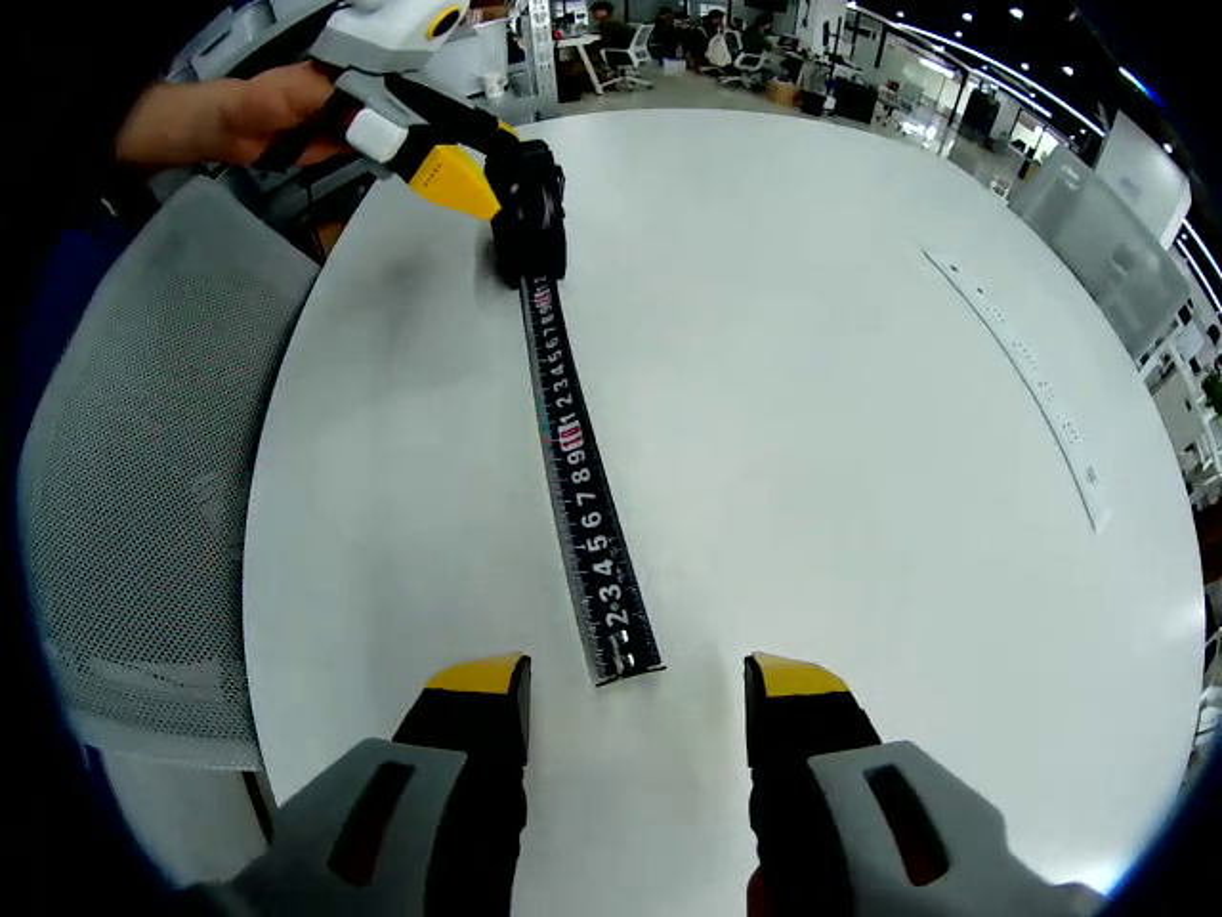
Does the width of the tape measure at (613, 621) exceed 1 centimeter? (Y/N)
Answer: Y
Can you tell how far the tape measure at (613, 621) is from the camera, in centimetres? Reply in plain English.
Answer: The tape measure at (613, 621) has a depth from the camera of 13.7 centimeters.
